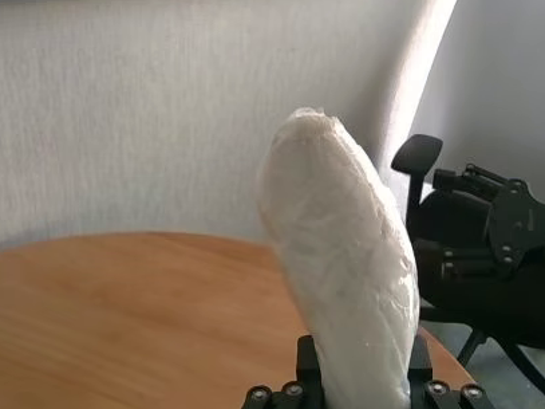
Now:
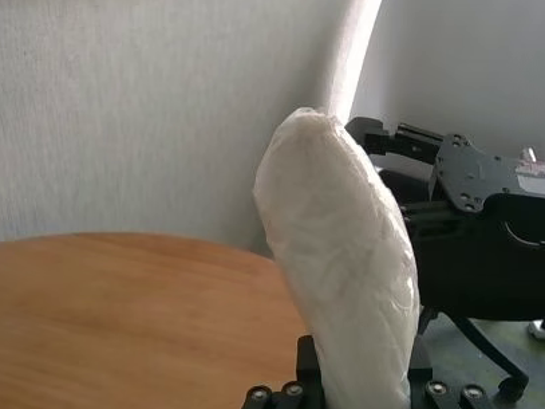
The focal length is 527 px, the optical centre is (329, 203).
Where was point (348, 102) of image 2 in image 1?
[409, 120]
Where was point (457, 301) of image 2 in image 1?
[506, 327]
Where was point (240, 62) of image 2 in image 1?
[308, 75]
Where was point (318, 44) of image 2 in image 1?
[383, 61]
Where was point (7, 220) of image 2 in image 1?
[86, 215]
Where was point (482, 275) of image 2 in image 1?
[538, 303]
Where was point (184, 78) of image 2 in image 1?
[255, 88]
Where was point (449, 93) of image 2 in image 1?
[512, 115]
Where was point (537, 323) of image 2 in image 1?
out of view
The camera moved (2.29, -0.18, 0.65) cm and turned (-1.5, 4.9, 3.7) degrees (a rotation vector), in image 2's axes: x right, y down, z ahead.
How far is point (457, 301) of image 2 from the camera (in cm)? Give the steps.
Match in image 1: (506, 327)
Lens distortion: small
With the camera's turn undone = (506, 327) rotated by (1.5, -4.9, -3.7) degrees = (463, 300)
Shift in x = 463 - 457 = 6 px, too small to triangulate
Estimated depth ≈ 108.9 cm
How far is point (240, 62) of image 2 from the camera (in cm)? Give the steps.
Match in image 1: (308, 75)
Lens distortion: small
With the camera's turn undone = (308, 75) rotated by (1.5, -4.9, -3.7) degrees = (254, 62)
Shift in x = 254 - 240 = 14 px
Pixels from centre = 254 - 329 = -75 px
Depth = (focal length · move right - pixels from centre · move ahead) / shift = (527 · 2.29 - (-75) · 0.65) / 14 = (1206.83 - (-48.75)) / 14 = 1255.58 / 14 = 89.7 cm
